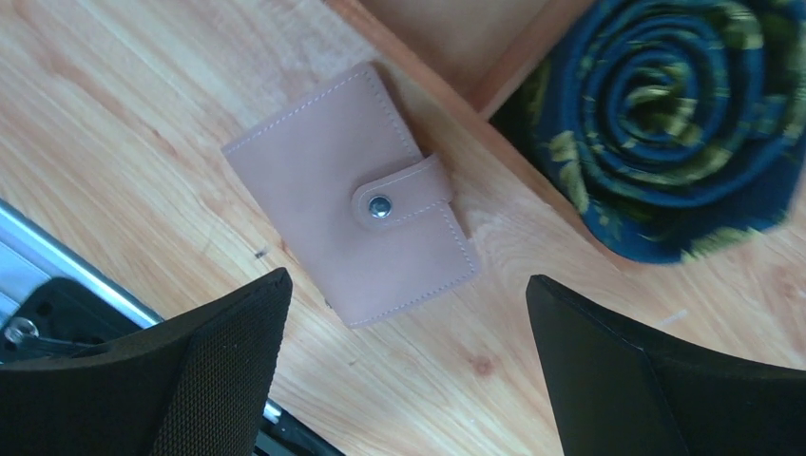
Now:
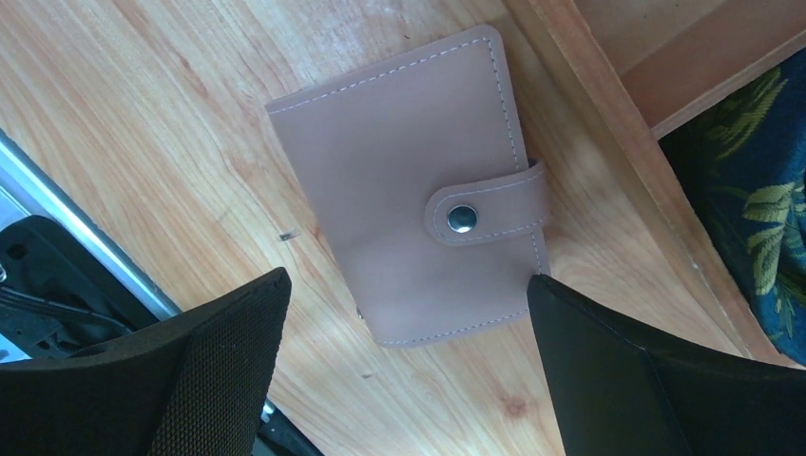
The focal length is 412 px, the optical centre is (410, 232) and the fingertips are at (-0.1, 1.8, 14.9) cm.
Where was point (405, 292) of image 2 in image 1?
[359, 277]
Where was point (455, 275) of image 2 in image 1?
[390, 255]
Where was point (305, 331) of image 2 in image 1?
[292, 333]
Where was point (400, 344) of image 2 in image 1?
[364, 322]
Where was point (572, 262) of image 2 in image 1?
[490, 229]
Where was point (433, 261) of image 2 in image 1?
[371, 246]
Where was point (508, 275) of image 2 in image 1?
[435, 247]
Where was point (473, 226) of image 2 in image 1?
[390, 211]
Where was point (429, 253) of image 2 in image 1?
[365, 239]
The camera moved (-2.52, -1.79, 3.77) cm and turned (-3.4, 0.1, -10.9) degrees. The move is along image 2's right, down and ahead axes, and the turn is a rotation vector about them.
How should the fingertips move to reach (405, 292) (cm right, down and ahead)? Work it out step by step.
Same point in image 1: (359, 277)
Lens distortion: small
Corrected for the turn = (359, 277) rotated by (3.4, -0.1, 10.9) degrees = (353, 242)
Disparity in x = 353 - 405 = -52 px
Pixels from centre = 353 - 410 = -57 px
Depth = (focal length * move right - pixels from centre * move ahead) / disparity = (412 * (-2.52) - (-57) * 3.77) / (-52) = (-1038.24 - (-214.89)) / (-52) = -823.35 / (-52) = 15.8 cm
Right of the camera = (x - centre x) * depth / focal length = (405 - 410) * 15.8 / 412 = -0.2 cm
Down from the camera = (y - centre y) * depth / focal length = (292 - 232) * 15.8 / 412 = 2.3 cm
From the fingertips = (right, down, depth) - fingertips = (-0.2, 2.3, 15.8) - (-0.1, 1.8, 14.9) = (-0.1, 0.5, 0.9) cm
Between the fingers? maybe
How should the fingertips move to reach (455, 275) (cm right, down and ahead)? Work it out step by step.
Same point in image 1: (390, 255)
Lens distortion: small
Corrected for the turn = (390, 255) rotated by (3.4, -0.1, 10.9) degrees = (388, 226)
Disparity in x = 388 - 455 = -67 px
Pixels from centre = 388 - 410 = -22 px
Depth = (focal length * move right - pixels from centre * move ahead) / disparity = (412 * (-2.52) - (-22) * 3.77) / (-67) = (-1038.24 - (-82.94)) / (-67) = -955.3 / (-67) = 14.3 cm
Right of the camera = (x - centre x) * depth / focal length = (455 - 410) * 14.3 / 412 = 1.6 cm
Down from the camera = (y - centre y) * depth / focal length = (275 - 232) * 14.3 / 412 = 1.5 cm
From the fingertips = (right, down, depth) - fingertips = (1.6, 1.5, 14.3) - (-0.1, 1.8, 14.9) = (1.7, -0.3, -0.6) cm
Between the fingers? yes
